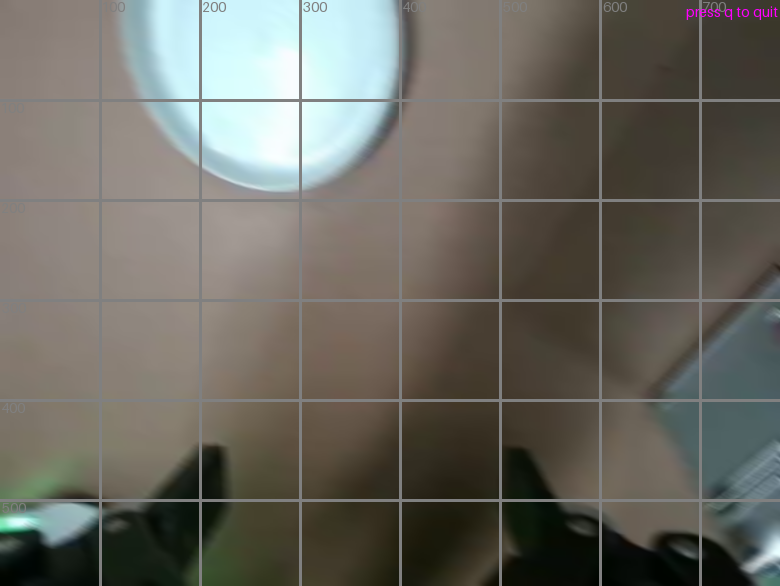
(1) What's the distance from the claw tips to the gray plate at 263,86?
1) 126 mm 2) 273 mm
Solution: 2
